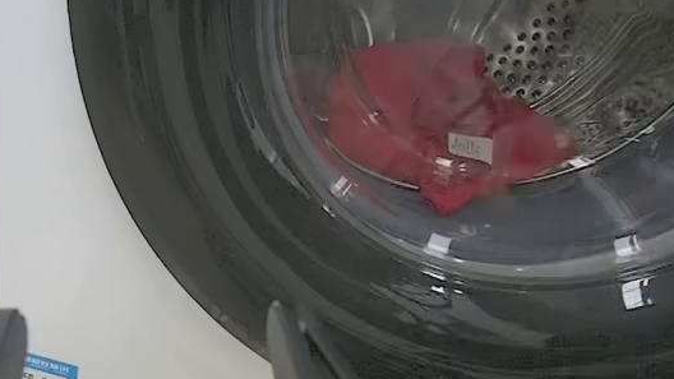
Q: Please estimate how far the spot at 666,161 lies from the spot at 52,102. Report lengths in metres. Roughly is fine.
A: 0.36 m
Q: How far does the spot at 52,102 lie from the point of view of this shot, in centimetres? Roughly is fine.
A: 34 cm
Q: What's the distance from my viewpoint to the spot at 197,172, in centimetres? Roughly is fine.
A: 34 cm
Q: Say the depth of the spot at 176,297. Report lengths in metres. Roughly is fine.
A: 0.41 m
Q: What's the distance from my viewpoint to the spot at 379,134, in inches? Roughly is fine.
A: 18 in
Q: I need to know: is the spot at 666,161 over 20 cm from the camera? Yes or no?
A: yes
